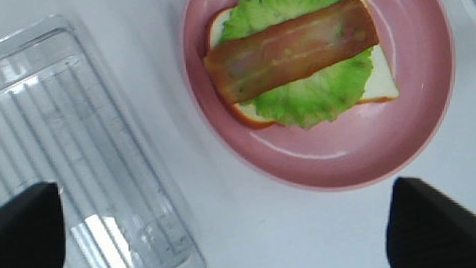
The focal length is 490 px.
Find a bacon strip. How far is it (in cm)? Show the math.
Pixel: (288, 51)
Opposite edges: (212, 80), (370, 18)
Apparent size = sqrt((370 - 212)**2 + (80 - 18)**2) = 170 px
Actual size ~ 12.5 cm
Distance = focal length * actual size / apparent size = 490 * 12.5 / 170 = 36.0 cm
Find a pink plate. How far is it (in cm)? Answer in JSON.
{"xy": [354, 151], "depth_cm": 38.0}
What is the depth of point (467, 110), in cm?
40.8
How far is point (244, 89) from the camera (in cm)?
35.3
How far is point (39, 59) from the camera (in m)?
0.363
